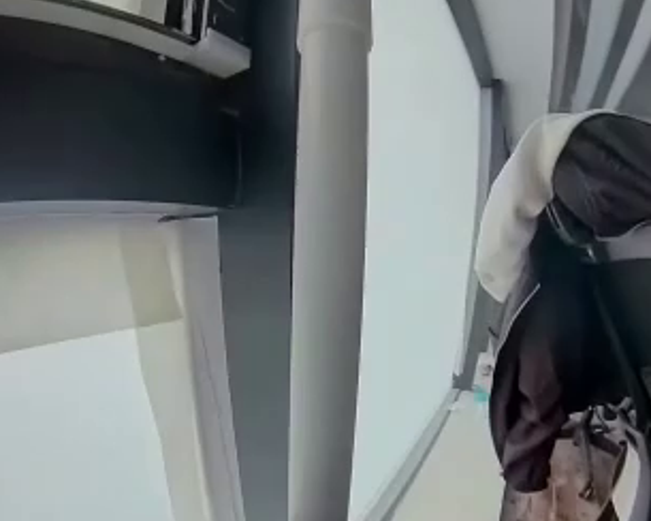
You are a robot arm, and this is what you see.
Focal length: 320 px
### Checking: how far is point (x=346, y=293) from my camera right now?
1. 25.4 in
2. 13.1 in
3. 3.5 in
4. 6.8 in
3.

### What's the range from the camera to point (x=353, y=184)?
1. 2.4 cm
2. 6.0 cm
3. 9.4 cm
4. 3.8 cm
3.

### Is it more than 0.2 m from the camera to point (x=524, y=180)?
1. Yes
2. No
1.

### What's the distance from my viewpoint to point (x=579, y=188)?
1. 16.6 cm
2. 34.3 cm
2.

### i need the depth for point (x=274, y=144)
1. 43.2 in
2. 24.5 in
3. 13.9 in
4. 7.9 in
4.

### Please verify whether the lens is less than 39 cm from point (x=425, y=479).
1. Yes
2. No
2.

